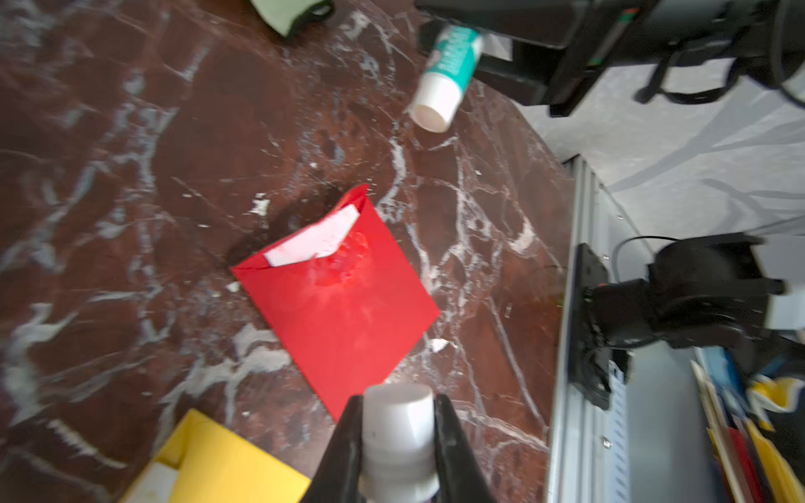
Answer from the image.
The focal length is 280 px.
In a y-up frame laid over the photo, is the y component of the offset vector from the white cap seen at x=437, y=98 toward the red envelope negative or positive?
Answer: negative
If the screen darkens row by row starting at the bottom, which of the white cap seen at x=437, y=98 or the red envelope goes dark first?
Answer: the red envelope
